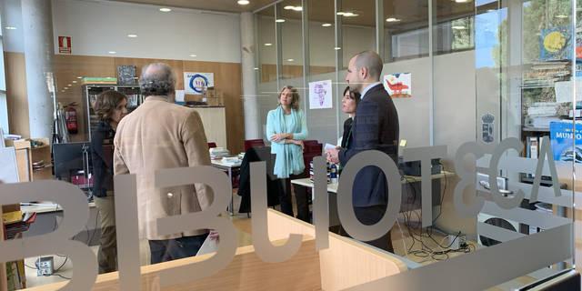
distance camera the computer monitor at <71, 159>
[m] Answer: 4.76m.
how long is the thing, the woman in black top at <104, 173>
[m] Answer: 1.44m.
